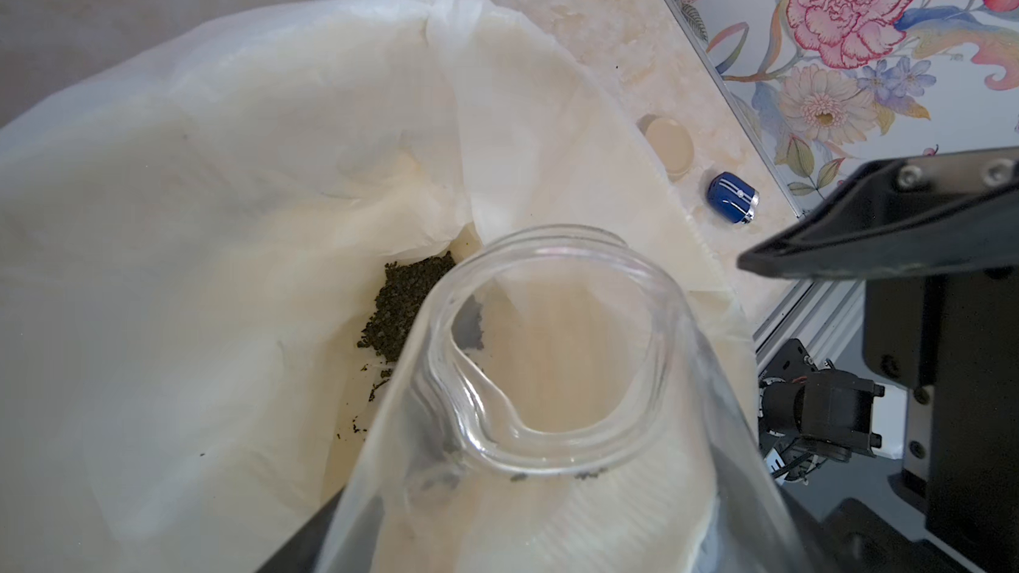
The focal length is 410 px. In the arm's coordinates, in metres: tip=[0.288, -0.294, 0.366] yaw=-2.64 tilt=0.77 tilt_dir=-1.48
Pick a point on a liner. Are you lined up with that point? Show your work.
Liner: at (207, 165)
Where the gripper would land if it went straight down: (440, 397)
Gap right in the image ≈ -0.114 m
Gap up in the image ≈ 0.100 m
Image right, in the arm's axes = (cos(yaw), sin(yaw)) = (cos(-2.64), sin(-2.64)) = (-0.877, -0.481)
Image up, in the arm's axes = (-sin(yaw), cos(yaw)) = (0.481, -0.877)
Move = gap right × image right + gap up × image up = -0.114 × (-0.877, -0.481) + 0.100 × (0.481, -0.877) = (0.148, -0.033) m
Target = tip + move = (0.288, -0.294) + (0.148, -0.033) = (0.436, -0.327) m
Distance to move = √(0.148² + (-0.033)²) = 0.152 m
Lined up (within 0.02 m)? 0.152 ≥ 0.02, so no
